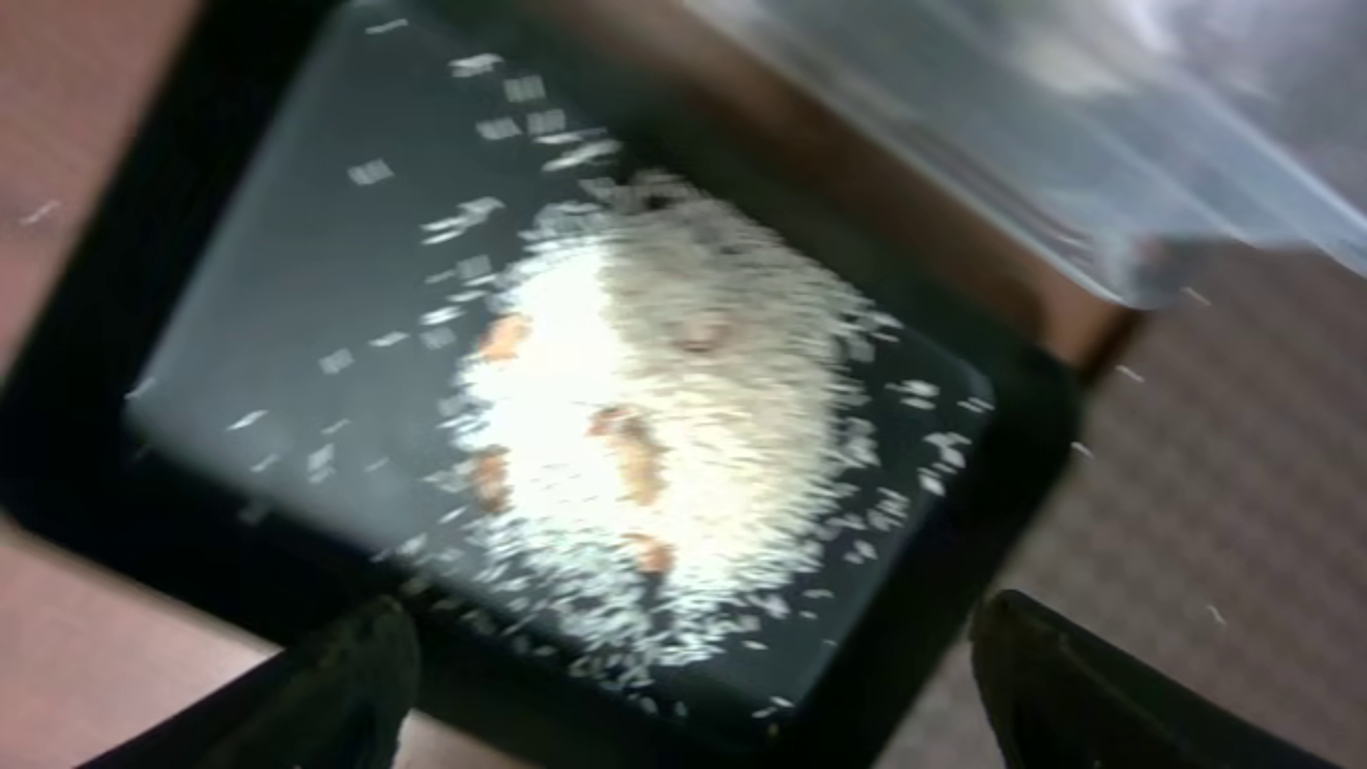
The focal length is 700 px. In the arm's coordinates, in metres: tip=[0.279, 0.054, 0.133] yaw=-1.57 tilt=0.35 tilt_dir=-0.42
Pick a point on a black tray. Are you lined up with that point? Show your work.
Black tray: pixel (310, 263)
Where the gripper would land: (625, 429)
Offset right in the picture: about -0.097 m
Offset up in the picture: about 0.053 m
Picture right, in the arm's axes = (cos(yaw), sin(yaw)) = (cos(-1.57), sin(-1.57)) = (0.001, -1.000)
Picture up, in the arm's axes = (-sin(yaw), cos(yaw)) = (1.000, 0.001)
Move = offset right * picture right + offset up * picture up = -0.097 * (0.001, -1.000) + 0.053 * (1.000, 0.001) = (0.053, 0.097) m
New position = tip + move = (0.279, 0.054) + (0.053, 0.097) = (0.332, 0.151) m
Length of the move = sqrt(0.053^2 + 0.097^2) = 0.111 m
Lined up (within 0.02 m)? 0.111 >= 0.02, so no
